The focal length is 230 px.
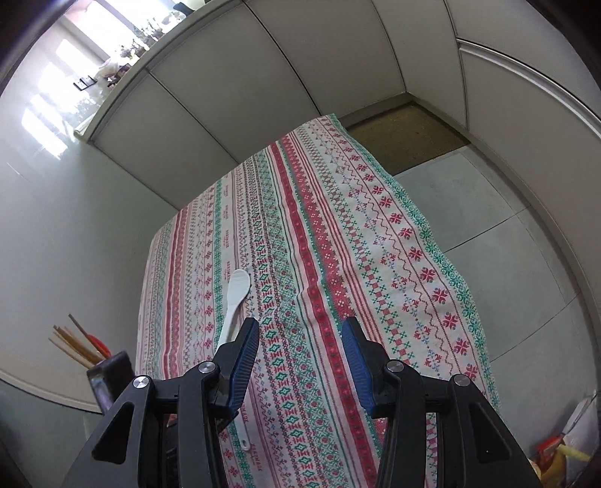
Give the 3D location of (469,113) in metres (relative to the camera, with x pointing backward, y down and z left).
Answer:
(-0.452, -0.460, -0.511)

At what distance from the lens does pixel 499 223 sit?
45.8 cm

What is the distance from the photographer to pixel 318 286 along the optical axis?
0.893 feet

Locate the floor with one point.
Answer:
(506,225)

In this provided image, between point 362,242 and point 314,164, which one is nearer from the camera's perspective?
point 362,242

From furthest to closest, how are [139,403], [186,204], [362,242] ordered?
[186,204]
[362,242]
[139,403]

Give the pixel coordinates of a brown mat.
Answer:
[406,135]

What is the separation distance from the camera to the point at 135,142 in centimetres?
66.9

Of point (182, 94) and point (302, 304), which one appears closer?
point (302, 304)

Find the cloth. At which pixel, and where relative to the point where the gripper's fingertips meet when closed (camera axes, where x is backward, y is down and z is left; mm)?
[375,240], offset (-140, -65, -88)

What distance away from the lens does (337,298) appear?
25.8cm

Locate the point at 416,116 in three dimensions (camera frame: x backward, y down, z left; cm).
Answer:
(-75.2, -63.2, -48.7)

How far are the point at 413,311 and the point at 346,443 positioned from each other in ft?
0.511

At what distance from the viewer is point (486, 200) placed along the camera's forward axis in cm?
50.0

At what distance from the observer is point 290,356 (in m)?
0.256

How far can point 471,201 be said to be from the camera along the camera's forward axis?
523 millimetres

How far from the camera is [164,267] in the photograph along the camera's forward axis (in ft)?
1.604

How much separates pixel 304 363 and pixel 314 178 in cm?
27.8

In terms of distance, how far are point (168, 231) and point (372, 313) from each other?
22.29 inches

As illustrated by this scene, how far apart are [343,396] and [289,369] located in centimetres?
7.2
